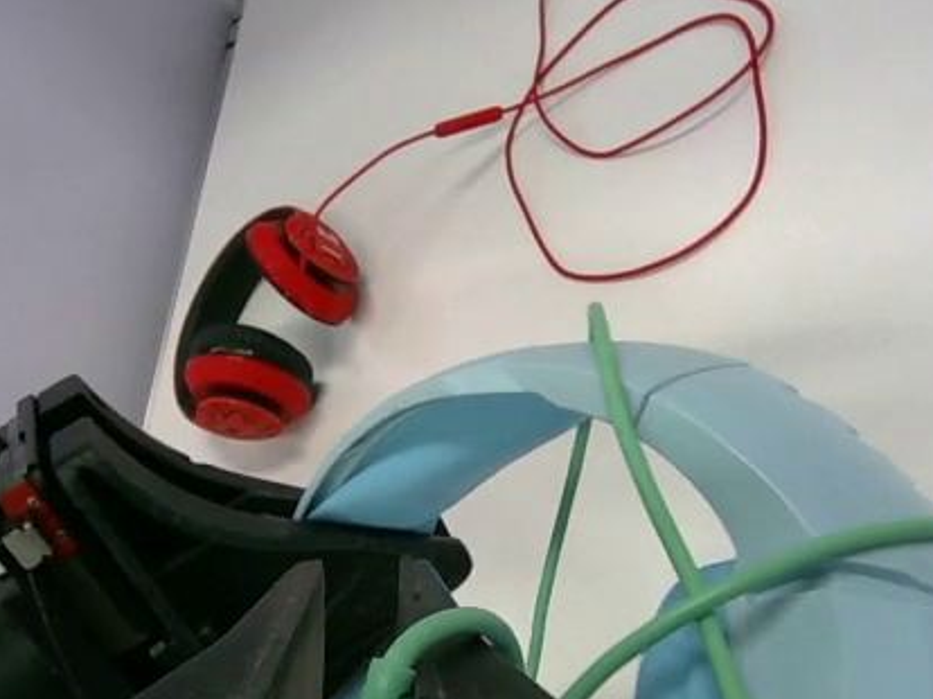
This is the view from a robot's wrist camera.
The width across the padded ear cup at pixel <249, 384> works out to 8.3 cm.
